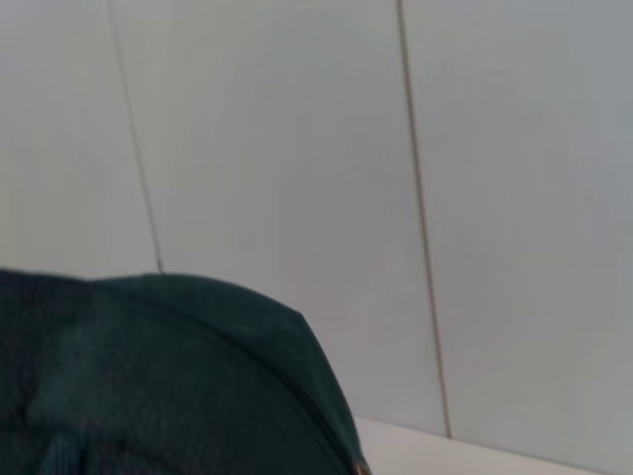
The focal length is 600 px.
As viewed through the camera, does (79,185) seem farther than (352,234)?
Yes

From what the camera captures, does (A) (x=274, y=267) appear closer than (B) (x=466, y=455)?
No

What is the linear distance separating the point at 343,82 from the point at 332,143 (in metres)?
0.05

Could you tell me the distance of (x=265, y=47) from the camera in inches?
20.80

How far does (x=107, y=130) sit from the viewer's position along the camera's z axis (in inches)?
28.26

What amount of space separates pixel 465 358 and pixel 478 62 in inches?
8.61

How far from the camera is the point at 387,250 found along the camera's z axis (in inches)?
19.27

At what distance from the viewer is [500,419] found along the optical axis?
45.4cm

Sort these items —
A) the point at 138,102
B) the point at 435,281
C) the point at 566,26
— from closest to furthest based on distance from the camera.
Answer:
the point at 566,26 < the point at 435,281 < the point at 138,102

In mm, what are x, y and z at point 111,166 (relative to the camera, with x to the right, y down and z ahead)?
(-257, -89, 731)

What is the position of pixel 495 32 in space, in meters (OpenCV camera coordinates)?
(0.113, -0.137, 0.398)

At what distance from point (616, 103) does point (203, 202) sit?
0.41 m

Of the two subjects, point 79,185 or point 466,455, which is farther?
point 79,185

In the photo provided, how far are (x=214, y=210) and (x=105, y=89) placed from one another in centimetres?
21.5

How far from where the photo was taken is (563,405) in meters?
0.42

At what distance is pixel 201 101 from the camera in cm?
60.2

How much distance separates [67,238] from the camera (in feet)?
2.75

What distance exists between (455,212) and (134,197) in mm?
424

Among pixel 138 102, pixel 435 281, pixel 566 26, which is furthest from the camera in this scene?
pixel 138 102

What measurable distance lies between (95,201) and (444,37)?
523 millimetres

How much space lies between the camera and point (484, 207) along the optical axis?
0.43 meters

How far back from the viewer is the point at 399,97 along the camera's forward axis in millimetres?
454

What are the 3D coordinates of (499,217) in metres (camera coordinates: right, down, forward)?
(0.124, -0.016, 0.422)
